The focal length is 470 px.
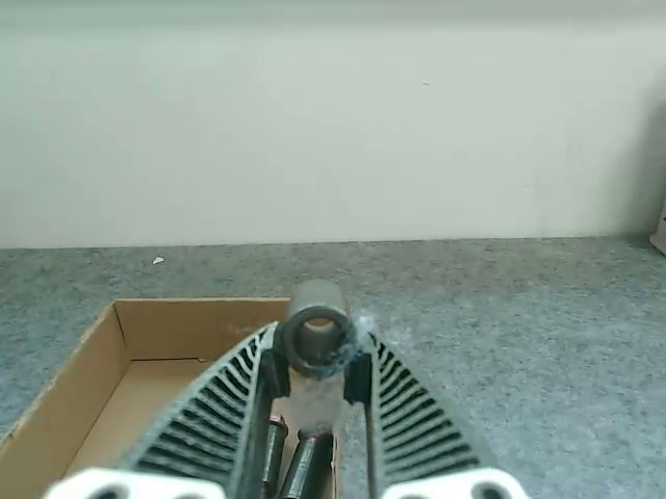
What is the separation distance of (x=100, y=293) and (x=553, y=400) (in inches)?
14.22

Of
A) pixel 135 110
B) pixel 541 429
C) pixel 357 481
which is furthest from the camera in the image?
pixel 135 110

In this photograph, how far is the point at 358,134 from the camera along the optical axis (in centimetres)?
42.2

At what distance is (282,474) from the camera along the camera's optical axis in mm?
248

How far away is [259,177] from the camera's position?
1.449 feet

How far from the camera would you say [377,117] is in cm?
41.5

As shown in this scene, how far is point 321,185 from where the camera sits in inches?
17.56

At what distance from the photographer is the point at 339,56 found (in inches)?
15.36

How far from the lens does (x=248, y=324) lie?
31.0 centimetres

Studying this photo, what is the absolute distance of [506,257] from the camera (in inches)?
17.22

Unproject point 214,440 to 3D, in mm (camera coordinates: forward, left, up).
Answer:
(87, 24, -35)

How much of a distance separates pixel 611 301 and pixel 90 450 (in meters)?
0.377

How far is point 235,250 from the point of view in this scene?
1.517 ft

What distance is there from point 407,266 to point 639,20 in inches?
10.76

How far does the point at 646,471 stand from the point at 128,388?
0.304 m

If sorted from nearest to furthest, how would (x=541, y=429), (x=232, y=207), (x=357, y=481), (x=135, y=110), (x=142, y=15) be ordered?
(x=357, y=481)
(x=541, y=429)
(x=142, y=15)
(x=135, y=110)
(x=232, y=207)

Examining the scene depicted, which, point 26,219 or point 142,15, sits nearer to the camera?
point 142,15

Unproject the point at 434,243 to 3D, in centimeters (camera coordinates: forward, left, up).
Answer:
(46.3, -8.8, 0.6)

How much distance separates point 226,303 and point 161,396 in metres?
0.070

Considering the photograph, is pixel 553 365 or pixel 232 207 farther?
pixel 232 207

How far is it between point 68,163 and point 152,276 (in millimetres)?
132

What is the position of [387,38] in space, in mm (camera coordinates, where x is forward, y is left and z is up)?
(384, -34, 172)
